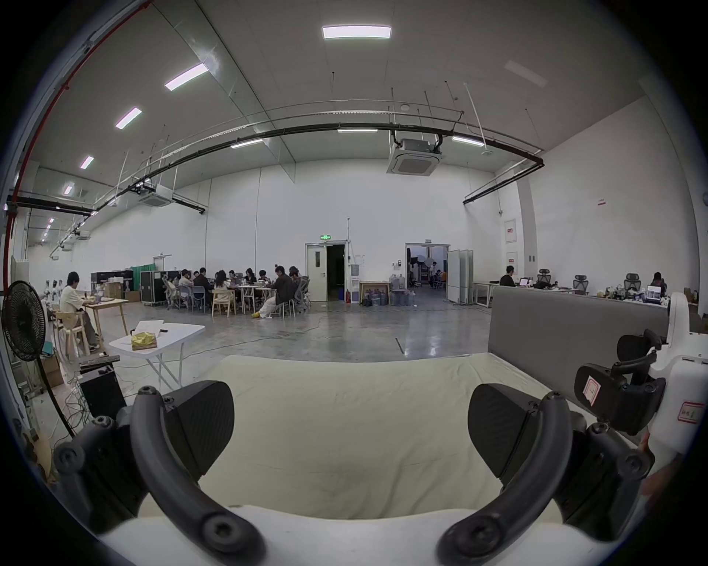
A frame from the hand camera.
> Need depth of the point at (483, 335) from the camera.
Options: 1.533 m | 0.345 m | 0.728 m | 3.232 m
3.232 m
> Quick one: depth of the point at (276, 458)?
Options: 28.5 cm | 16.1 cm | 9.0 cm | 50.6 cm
50.6 cm
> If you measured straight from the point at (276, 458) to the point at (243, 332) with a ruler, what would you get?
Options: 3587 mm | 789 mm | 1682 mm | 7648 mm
3587 mm
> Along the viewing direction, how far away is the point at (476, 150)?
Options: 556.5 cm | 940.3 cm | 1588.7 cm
556.5 cm
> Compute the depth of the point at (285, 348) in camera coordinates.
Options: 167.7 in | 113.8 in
113.8 in
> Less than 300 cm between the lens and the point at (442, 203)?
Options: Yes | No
No
